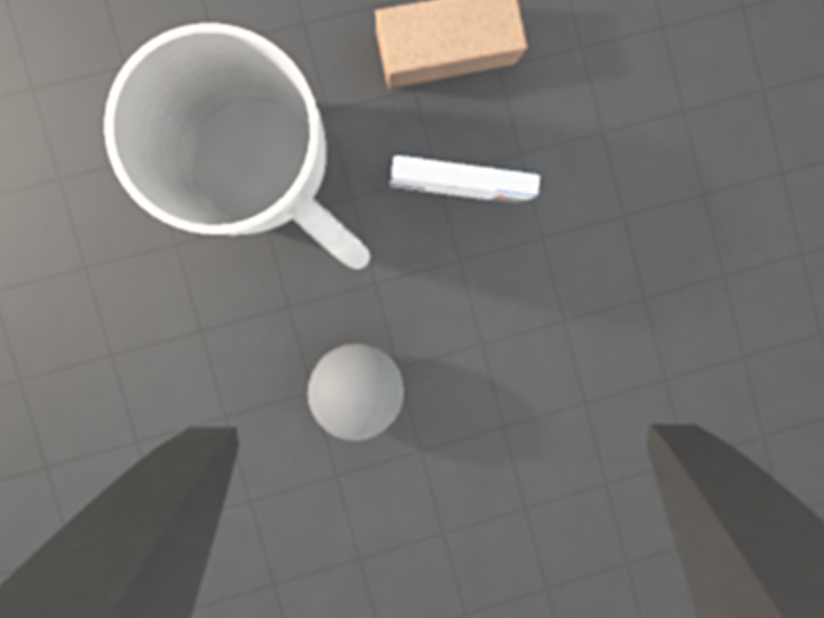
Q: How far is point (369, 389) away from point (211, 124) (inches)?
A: 5.6 in.
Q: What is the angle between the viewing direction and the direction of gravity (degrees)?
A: 6°.
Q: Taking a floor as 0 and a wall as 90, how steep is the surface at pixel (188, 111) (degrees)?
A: 84°.
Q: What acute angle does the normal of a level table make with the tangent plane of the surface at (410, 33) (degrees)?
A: 90°.
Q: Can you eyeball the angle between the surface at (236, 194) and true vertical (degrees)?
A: 90°.
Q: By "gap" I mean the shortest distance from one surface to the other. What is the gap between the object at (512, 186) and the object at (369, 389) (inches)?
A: 3.0 in.
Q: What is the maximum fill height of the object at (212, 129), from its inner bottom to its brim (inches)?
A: 3.1 in.
